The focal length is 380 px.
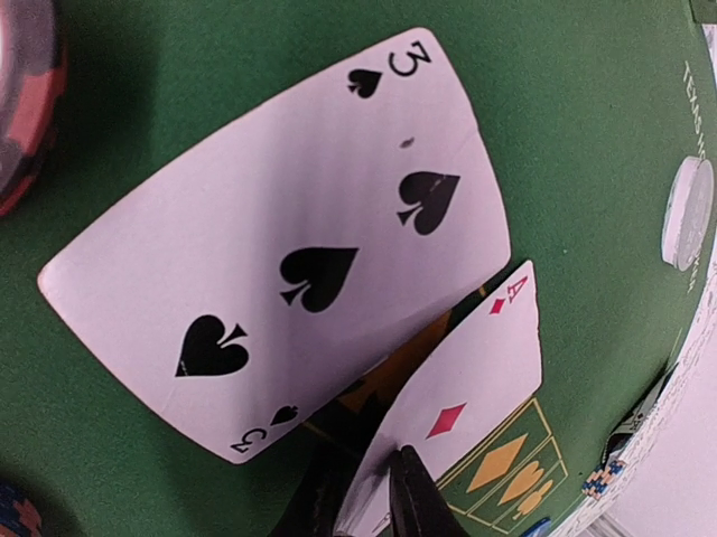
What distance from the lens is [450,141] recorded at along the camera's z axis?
75mm

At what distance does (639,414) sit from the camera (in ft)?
0.67

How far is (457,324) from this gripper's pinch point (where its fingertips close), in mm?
44

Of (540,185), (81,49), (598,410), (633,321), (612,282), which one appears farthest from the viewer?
(598,410)

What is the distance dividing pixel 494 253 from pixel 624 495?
0.63m

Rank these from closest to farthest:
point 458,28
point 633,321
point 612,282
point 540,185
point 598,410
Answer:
point 458,28 → point 540,185 → point 612,282 → point 633,321 → point 598,410

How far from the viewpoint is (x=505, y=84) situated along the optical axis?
77 millimetres

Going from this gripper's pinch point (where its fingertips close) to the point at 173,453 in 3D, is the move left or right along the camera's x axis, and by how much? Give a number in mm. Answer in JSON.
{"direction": "left", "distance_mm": 44}

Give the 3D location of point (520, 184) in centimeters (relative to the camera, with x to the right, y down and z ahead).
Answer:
(4.0, -2.1, 8.8)

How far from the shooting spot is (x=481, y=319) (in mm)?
95

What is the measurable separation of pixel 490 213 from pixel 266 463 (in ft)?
0.27

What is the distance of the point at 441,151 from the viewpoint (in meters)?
0.07

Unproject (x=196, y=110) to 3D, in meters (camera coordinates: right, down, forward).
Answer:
(-0.026, -0.025, 0.054)

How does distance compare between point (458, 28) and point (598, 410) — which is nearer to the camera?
point (458, 28)

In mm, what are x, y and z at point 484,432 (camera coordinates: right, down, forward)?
(43, 57, 120)

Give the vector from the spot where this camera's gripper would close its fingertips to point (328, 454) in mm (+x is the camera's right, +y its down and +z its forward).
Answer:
(-10, -3, -2)

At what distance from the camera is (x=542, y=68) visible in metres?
0.08

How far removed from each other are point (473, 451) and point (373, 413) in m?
0.06

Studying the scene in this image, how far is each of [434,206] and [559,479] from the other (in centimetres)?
21.7

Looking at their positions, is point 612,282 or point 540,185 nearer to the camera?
point 540,185

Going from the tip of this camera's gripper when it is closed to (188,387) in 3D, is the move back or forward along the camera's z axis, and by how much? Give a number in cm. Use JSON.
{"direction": "back", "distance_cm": 2.5}

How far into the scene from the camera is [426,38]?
6.5 centimetres

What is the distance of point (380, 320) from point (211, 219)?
0.04 metres

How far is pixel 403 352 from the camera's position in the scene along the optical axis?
89mm

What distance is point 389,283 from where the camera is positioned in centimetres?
8.0

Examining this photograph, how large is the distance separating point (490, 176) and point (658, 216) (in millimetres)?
115
